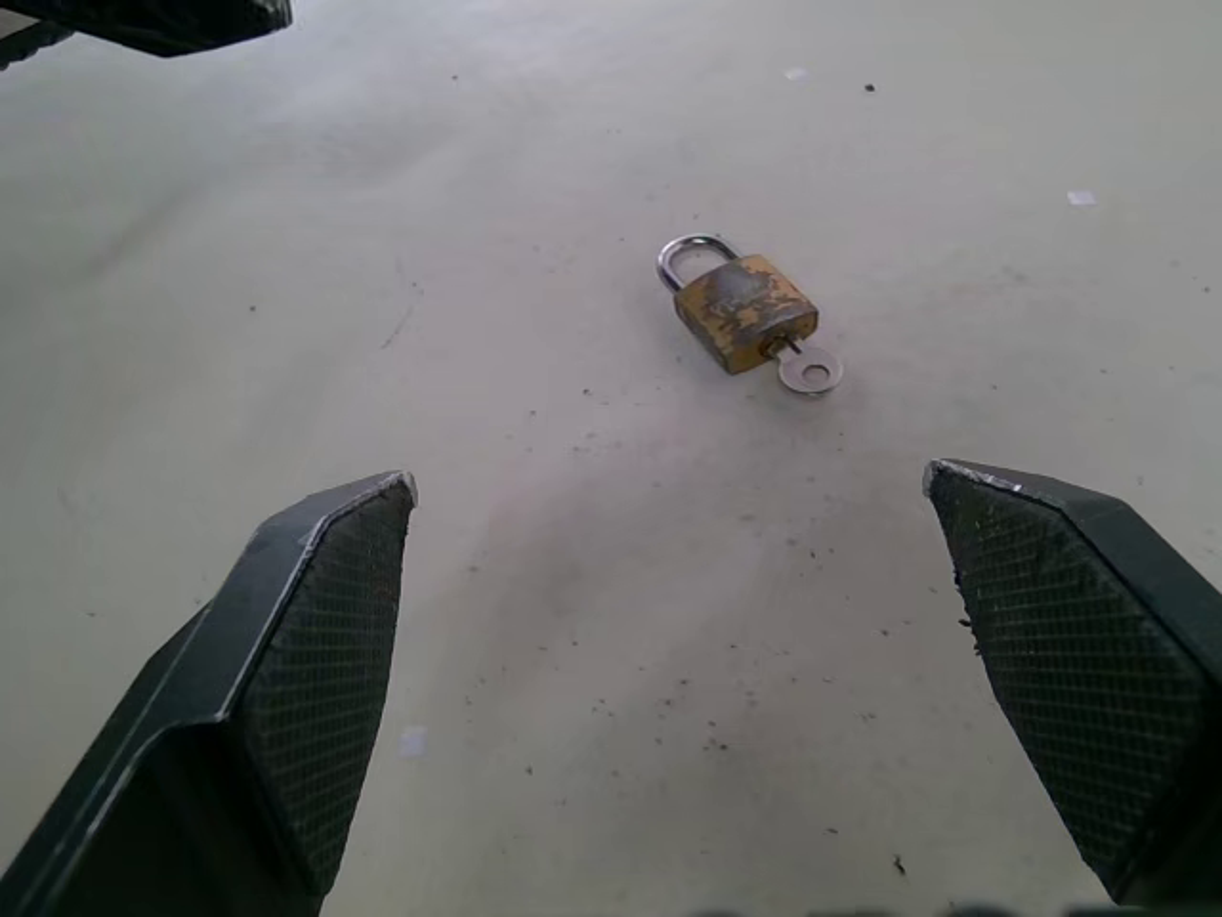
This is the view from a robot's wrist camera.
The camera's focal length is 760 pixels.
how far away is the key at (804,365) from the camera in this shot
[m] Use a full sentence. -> Along the camera's viewing axis, the key at (804,365) is 0.160 metres out.
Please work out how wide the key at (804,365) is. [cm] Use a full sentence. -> In reality, the key at (804,365) is 1.5 centimetres wide.
